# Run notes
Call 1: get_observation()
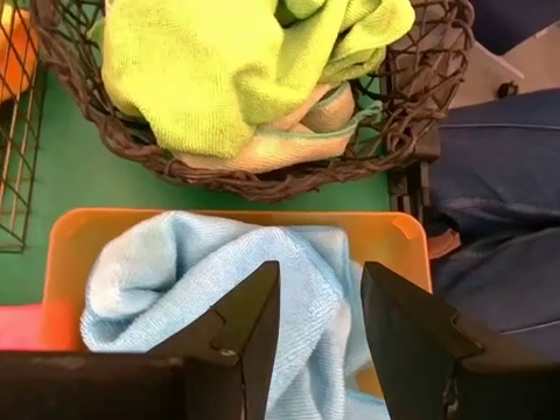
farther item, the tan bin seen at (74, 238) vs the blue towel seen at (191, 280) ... the tan bin
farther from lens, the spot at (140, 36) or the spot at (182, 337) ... the spot at (140, 36)
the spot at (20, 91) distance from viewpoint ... 314 mm
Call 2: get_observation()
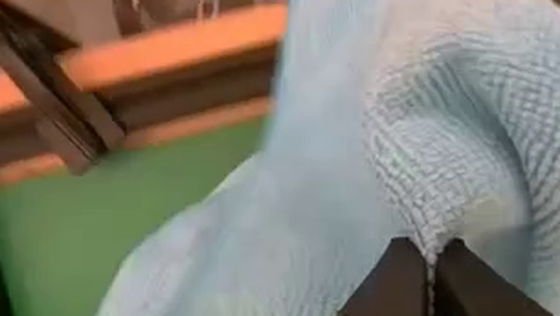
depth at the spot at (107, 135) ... 244 mm
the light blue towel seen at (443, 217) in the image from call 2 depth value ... 97 mm
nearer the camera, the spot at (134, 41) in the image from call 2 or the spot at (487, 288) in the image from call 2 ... the spot at (487, 288) in the image from call 2
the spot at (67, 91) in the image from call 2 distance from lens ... 241 mm
